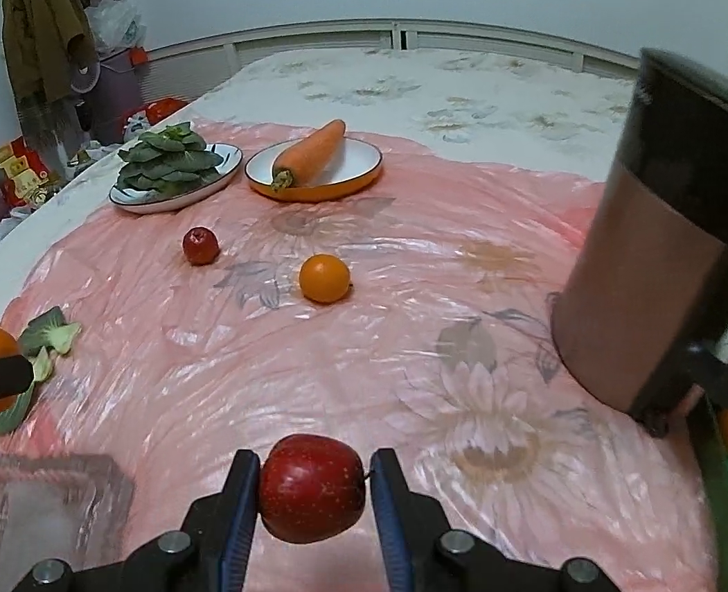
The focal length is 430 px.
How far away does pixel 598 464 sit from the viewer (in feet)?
0.74

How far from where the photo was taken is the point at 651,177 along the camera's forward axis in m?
0.20

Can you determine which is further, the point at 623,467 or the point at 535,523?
the point at 623,467

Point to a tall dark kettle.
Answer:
(693, 273)

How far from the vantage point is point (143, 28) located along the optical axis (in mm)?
1678

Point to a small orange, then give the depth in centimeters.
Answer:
(324, 278), 33.6 centimeters

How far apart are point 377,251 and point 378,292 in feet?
0.19

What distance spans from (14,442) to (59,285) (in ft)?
0.60

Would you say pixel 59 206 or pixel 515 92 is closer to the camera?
pixel 59 206

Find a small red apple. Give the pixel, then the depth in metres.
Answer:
(201, 245), 0.378 metres

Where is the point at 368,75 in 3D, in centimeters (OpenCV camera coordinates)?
(2.5, -54.8, 96.2)

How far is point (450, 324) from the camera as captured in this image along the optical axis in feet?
1.04

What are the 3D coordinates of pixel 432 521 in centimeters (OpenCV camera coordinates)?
(1.5, 4.6, 7.9)

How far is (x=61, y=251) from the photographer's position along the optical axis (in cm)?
39.5

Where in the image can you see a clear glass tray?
[29, 516]

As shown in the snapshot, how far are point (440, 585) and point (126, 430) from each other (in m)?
0.26

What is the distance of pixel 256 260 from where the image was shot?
0.39 metres

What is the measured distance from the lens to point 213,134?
25.58 inches

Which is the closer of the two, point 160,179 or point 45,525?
point 45,525

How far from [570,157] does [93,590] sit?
70.1cm

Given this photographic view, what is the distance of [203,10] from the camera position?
163.4 cm
